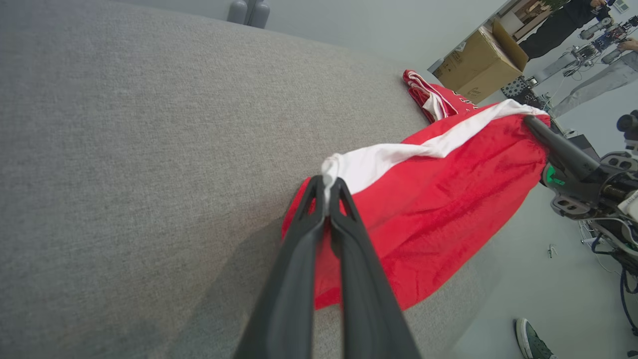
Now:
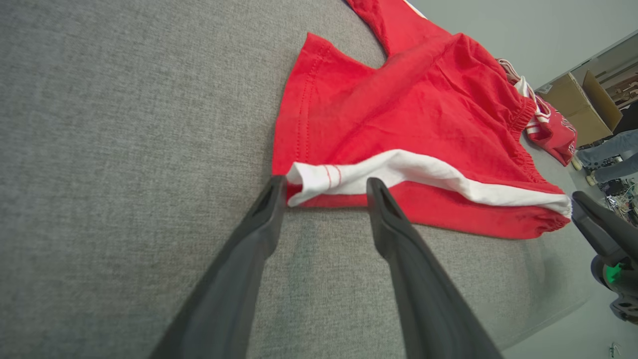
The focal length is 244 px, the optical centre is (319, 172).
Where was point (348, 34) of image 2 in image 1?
[257, 157]
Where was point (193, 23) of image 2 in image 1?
[101, 271]
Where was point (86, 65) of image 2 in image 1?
out of view
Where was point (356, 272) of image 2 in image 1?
out of view
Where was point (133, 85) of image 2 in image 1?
out of view
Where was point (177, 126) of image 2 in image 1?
out of view
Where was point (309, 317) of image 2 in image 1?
out of view
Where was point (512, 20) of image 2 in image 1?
out of view
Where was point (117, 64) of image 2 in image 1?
out of view
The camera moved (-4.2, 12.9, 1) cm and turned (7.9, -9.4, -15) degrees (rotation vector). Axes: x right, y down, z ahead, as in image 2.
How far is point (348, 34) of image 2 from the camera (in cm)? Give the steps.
In image 1: (257, 157)
Lens distortion: small
Corrected for the turn = (257, 157) rotated by (-7.9, 9.4, 15) degrees = (299, 180)
Shift in y = 180 - 34 = 146 px
Pixels from centre = 180 - 172 = 8 px
Depth = (focal length * move down - pixels from centre * move ahead) / shift = (244 * 12.9 - 8 * 1) / 146 = (3147.6 - 8) / 146 = 3139.6 / 146 = 21.5 cm
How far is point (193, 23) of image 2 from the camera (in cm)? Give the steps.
In image 1: (101, 271)
Lens distortion: too large to triangulate
Depth by eye: about 13.5 cm
